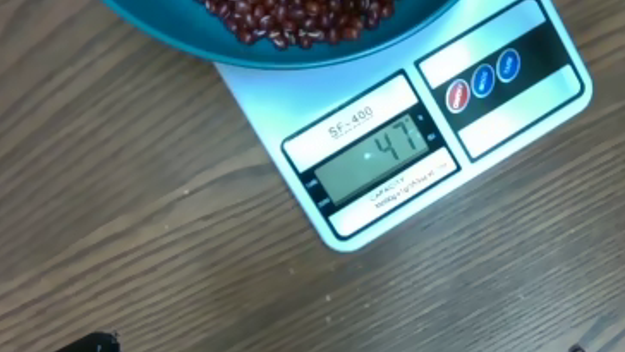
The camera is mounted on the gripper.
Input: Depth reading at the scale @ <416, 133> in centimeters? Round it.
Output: 26
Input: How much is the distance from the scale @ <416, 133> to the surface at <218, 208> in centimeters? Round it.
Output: 10
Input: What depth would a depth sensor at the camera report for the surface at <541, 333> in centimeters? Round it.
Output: 27
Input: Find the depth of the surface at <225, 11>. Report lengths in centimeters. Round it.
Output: 24
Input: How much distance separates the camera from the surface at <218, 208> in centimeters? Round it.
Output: 29
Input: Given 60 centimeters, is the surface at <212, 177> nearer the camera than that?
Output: Yes
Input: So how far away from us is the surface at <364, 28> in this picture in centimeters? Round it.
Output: 24
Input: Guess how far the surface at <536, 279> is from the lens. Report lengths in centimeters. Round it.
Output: 27
